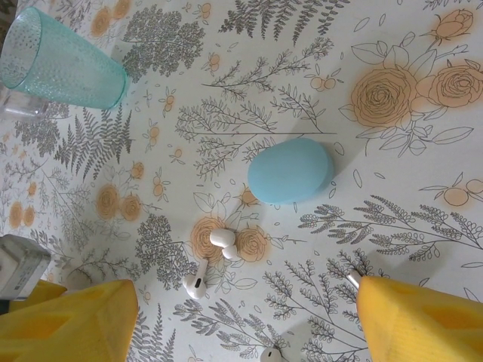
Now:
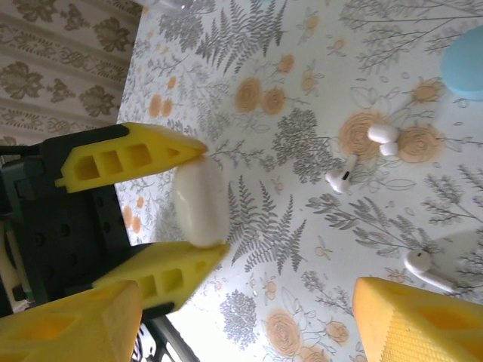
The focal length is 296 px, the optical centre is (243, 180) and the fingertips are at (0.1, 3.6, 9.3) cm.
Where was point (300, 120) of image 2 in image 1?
[156, 225]
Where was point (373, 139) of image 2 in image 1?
[215, 244]
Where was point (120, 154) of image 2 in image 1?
out of view
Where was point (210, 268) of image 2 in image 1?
out of view
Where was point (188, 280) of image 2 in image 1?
out of view
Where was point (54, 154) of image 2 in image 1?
out of view
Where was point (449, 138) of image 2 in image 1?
[273, 237]
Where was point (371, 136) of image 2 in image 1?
[213, 241]
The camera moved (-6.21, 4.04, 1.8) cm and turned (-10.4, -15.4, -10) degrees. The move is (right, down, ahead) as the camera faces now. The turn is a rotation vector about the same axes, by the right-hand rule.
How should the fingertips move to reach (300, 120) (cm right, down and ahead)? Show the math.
Match in image 1: (156, 225)
Lens distortion: small
With the camera's turn undone = (156, 225) rotated by (10.4, 15.4, 10) degrees = (237, 162)
Parallax in x = 237 - 300 = -63 px
Pixels from centre = 237 - 243 = -6 px
Depth = (focal length * move right - pixels from centre * move ahead) / parallax = (296 * (-6.21) - (-6) * 1.8) / (-63) = (-1838.16 - (-10.8)) / (-63) = -1827.36 / (-63) = 29.0 cm
Right of the camera = (x - centre x) * depth / focal length = (300 - 243) * 29.0 / 296 = 5.6 cm
Down from the camera = (y - centre y) * depth / focal length = (120 - 180) * 29.0 / 296 = -5.9 cm
From the fingertips = (right, down, depth) - fingertips = (5.6, -5.9, 29.0) - (0.1, 3.6, 9.3) = (5.5, -9.5, 19.7) cm
Would closing now pinch that exact spot? no
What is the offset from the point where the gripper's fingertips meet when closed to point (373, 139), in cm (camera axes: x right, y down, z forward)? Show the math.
Match in image 1: (215, 244)
Lens distortion: small
With the camera's turn undone = (215, 244) rotated by (10.4, 15.4, 10) degrees = (289, 191)
Parallax in x = 289 - 373 = -84 px
Pixels from centre = 289 - 243 = 46 px
Depth = (focal length * move right - pixels from centre * move ahead) / parallax = (296 * (-6.21) - 46 * 1.8) / (-84) = (-1838.16 - 82.8) / (-84) = -1920.96 / (-84) = 22.9 cm
Right of the camera = (x - centre x) * depth / focal length = (373 - 243) * 22.9 / 296 = 10.1 cm
Down from the camera = (y - centre y) * depth / focal length = (139 - 180) * 22.9 / 296 = -3.2 cm
From the fingertips = (right, down, depth) - fingertips = (10.1, -3.2, 22.9) - (0.1, 3.6, 9.3) = (10.0, -6.8, 13.6) cm
Would closing now pinch that exact spot? no
